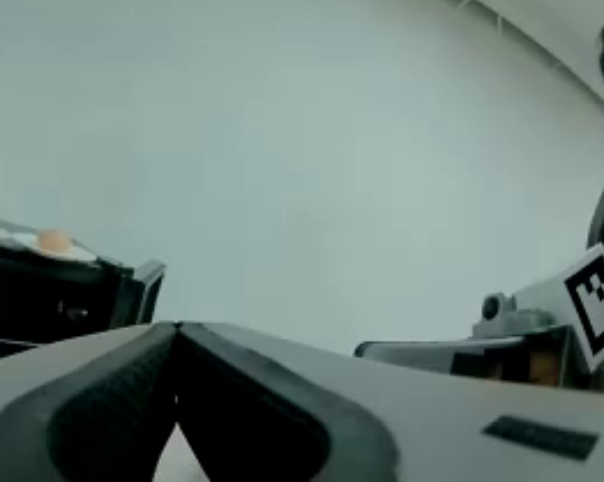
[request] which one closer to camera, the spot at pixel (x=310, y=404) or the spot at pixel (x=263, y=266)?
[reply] The spot at pixel (x=310, y=404)
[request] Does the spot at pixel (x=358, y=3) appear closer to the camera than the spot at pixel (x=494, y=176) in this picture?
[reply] Yep
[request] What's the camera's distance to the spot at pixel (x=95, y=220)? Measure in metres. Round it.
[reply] About 1.0 metres
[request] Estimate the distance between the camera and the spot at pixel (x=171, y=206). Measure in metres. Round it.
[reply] About 1.2 metres
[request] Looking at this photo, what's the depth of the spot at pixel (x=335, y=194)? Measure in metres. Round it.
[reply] About 1.5 metres
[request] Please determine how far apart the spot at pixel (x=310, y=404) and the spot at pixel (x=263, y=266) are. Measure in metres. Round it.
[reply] About 1.3 metres
